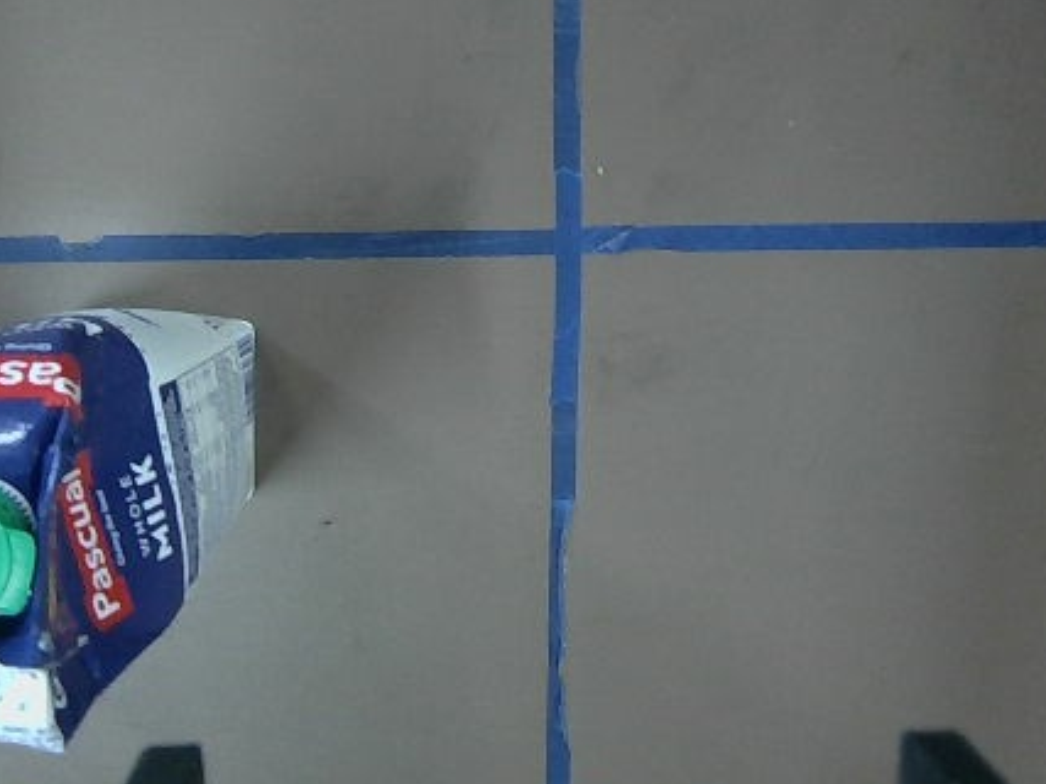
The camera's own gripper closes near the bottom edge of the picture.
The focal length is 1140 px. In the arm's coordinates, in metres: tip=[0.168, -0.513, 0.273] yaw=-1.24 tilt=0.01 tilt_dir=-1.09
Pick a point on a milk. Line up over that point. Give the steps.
Milk: pixel (37, 523)
Where the gripper would land: (486, 423)
Gap right in the picture ≈ -0.105 m
Gap up in the picture ≈ 0.012 m, after correcting for the viewing angle (in raw pixels, the point is below the landing spot)
Picture right, in the arm's axes = (cos(yaw), sin(yaw)) = (cos(-1.24), sin(-1.24)) = (0.325, -0.946)
Picture up, in the arm's axes = (-sin(yaw), cos(yaw)) = (0.946, 0.325)
Move = gap right * picture right + gap up * picture up = -0.105 * (0.325, -0.946) + 0.012 * (0.946, 0.325) = (-0.023, 0.103) m
Target = tip + move = (0.168, -0.513) + (-0.023, 0.103) = (0.145, -0.410) m
Length of the move = sqrt((-0.023)^2 + 0.103^2) = 0.106 m
Already lined up (within 0.02 m)? 0.106 >= 0.02, so no
